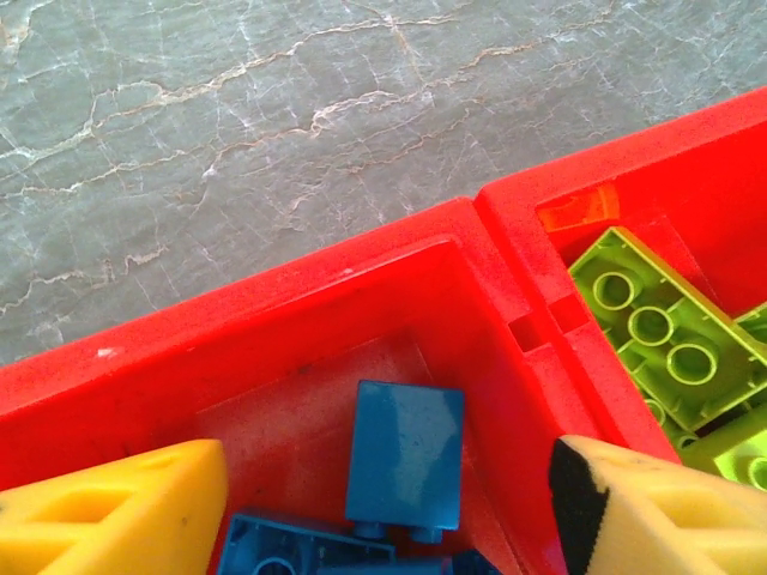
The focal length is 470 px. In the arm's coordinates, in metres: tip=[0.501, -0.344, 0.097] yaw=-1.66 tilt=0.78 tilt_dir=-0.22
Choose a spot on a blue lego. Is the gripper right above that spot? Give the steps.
Blue lego: at (409, 425)
Spot straight below the gripper: (368, 458)
Offset right in the picture ≈ 0.011 m
Offset up in the picture ≈ 0.008 m
Picture right, in the arm's axes = (cos(yaw), sin(yaw)) = (cos(-1.66), sin(-1.66)) = (-0.089, -0.996)
Picture up, in the arm's axes = (-sin(yaw), cos(yaw)) = (0.996, -0.089)
Move = offset right × picture right + offset up × picture up = 0.011 × (-0.089, -0.996) + 0.008 × (0.996, -0.089) = (0.007, -0.012) m
Goal = tip + move = (0.501, -0.344) + (0.007, -0.012) = (0.508, -0.356) m
Length of the move = √(0.007² + (-0.012)²) = 0.014 m
Lined up (within 0.02 m)? 0.014 < 0.02, so yes
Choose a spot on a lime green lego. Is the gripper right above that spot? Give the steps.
Lime green lego: at (688, 356)
Spot straight below the gripper: (368, 458)
Offset right in the picture ≈ 0.097 m
Offset up in the picture ≈ 0.028 m
Picture right, in the arm's axes = (cos(yaw), sin(yaw)) = (cos(-1.66), sin(-1.66)) = (-0.089, -0.996)
Picture up, in the arm's axes = (-sin(yaw), cos(yaw)) = (0.996, -0.089)
Move = offset right × picture right + offset up × picture up = 0.097 × (-0.089, -0.996) + 0.028 × (0.996, -0.089) = (0.019, -0.099) m
Goal = tip + move = (0.501, -0.344) + (0.019, -0.099) = (0.520, -0.443) m
Length of the move = √(0.019² + (-0.099)²) = 0.101 m
Lined up (within 0.02 m)? 0.101 ≥ 0.02, so no
